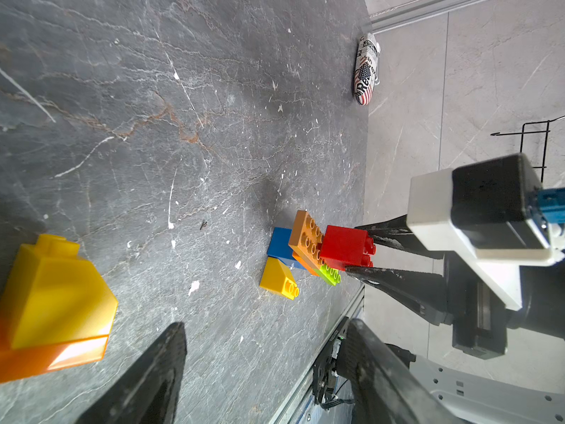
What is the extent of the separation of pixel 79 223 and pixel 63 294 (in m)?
0.040

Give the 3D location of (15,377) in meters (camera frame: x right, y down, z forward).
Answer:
(-0.088, 0.051, 0.073)

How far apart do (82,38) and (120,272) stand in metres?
0.113

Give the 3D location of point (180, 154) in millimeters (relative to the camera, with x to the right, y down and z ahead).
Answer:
(-71, -37, 157)

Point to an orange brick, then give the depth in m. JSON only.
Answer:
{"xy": [0, 355], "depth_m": 0.070}

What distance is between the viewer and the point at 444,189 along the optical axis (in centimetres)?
11.7

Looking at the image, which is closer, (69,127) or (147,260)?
(69,127)

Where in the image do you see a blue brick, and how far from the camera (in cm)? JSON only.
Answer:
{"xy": [280, 242], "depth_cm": 26.4}

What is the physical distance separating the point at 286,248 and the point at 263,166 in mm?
86

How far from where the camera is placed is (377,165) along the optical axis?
737mm

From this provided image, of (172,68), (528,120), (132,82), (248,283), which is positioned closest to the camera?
(132,82)

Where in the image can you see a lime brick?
(331, 275)

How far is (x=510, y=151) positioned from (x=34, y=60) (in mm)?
822

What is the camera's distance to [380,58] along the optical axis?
2.333 feet

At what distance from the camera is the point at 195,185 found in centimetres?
17.0

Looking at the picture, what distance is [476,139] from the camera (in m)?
0.627

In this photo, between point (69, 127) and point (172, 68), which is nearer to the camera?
point (69, 127)

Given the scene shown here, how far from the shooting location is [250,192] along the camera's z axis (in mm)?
229

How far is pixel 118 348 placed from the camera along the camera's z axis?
0.431 ft

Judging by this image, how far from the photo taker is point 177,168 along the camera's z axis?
155mm
